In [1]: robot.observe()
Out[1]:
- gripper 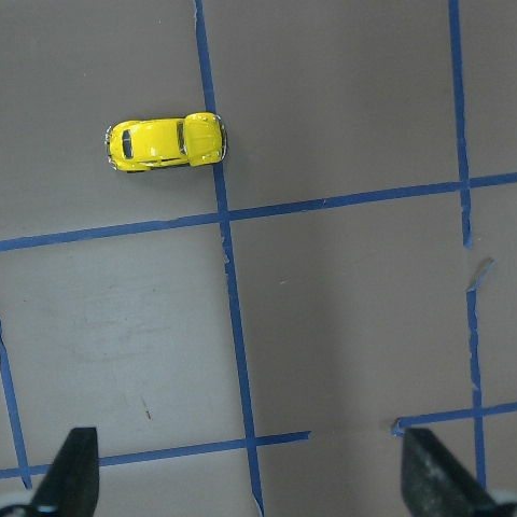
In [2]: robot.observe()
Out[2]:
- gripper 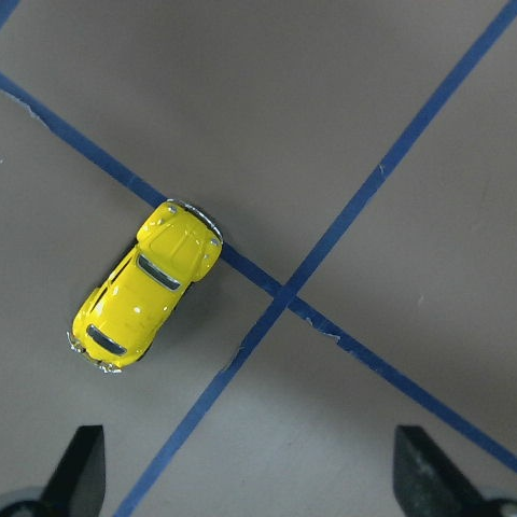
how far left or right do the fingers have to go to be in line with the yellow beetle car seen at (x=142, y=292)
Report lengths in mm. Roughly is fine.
50 millimeters to the left.

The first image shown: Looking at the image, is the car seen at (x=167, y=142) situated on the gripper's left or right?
Left.

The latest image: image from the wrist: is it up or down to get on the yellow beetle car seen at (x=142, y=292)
Up.

